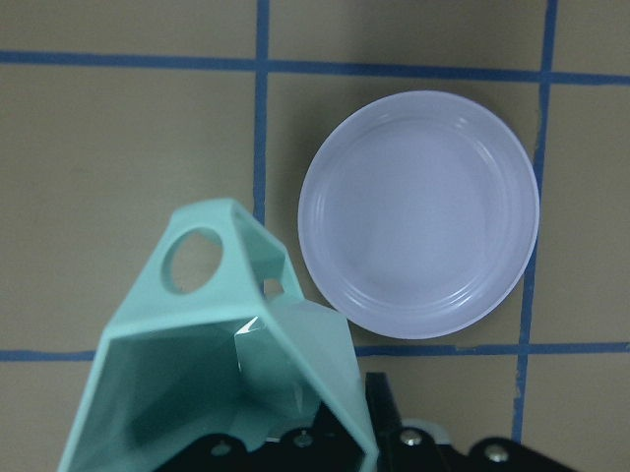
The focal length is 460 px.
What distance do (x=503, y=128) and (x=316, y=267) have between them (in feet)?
0.606

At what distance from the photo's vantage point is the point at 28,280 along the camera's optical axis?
1.226 ft

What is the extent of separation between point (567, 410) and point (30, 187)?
20.08 inches

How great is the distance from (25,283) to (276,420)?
0.276 m

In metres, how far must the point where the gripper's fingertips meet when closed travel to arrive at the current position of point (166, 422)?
0.066

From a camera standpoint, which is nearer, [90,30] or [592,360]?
[90,30]

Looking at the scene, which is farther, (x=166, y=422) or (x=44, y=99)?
(x=44, y=99)

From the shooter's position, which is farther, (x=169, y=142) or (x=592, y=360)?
(x=592, y=360)

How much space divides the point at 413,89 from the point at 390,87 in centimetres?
2.0

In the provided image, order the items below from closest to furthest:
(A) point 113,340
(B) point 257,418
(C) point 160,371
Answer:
(A) point 113,340, (C) point 160,371, (B) point 257,418

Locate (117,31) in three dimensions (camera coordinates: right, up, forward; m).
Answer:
(-0.155, 0.160, 0.353)

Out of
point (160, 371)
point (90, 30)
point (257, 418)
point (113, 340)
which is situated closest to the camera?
point (113, 340)

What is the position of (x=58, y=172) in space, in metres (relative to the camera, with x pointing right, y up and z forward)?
(-0.207, 0.052, 0.364)

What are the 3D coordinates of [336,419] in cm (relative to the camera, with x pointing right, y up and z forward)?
(0.5, -5.0, 12.5)

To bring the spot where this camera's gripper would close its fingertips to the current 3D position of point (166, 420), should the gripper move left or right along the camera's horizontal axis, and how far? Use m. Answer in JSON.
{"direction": "left", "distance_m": 0.066}

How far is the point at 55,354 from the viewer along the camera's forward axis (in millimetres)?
383

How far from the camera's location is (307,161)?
0.378m

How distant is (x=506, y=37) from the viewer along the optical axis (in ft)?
1.236

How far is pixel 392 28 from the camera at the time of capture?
369 millimetres

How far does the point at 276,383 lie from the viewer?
8.81 inches

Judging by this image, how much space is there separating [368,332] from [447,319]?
0.068 metres

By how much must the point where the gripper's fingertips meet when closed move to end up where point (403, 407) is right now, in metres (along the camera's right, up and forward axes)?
(0.065, -0.097, 0.254)

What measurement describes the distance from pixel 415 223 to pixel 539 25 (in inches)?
7.62

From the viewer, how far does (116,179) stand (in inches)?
14.50

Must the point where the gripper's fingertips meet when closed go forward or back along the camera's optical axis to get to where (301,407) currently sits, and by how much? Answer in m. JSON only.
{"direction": "forward", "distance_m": 0.060}

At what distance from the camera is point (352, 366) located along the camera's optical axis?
15.5 cm

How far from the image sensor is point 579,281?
1.346 feet
